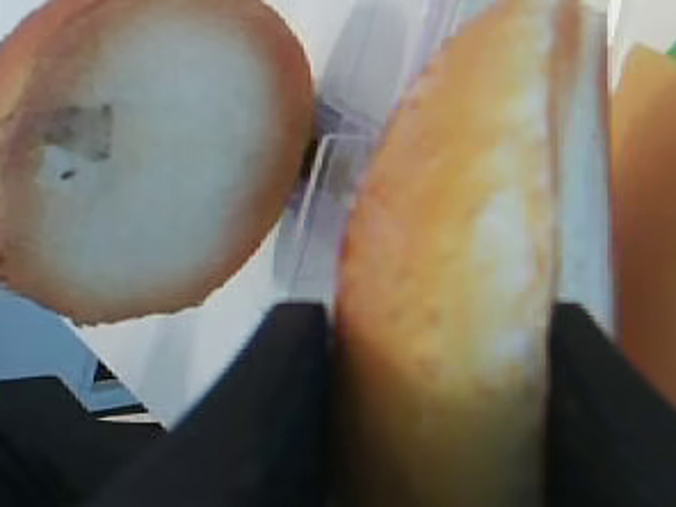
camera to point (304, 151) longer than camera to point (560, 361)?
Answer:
yep
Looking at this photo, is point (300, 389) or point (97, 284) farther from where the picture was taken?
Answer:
point (97, 284)
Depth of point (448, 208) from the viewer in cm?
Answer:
about 11 cm
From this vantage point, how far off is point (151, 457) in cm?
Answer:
about 9 cm
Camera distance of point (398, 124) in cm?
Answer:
about 12 cm
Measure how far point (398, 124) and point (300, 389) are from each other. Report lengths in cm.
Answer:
about 4 cm
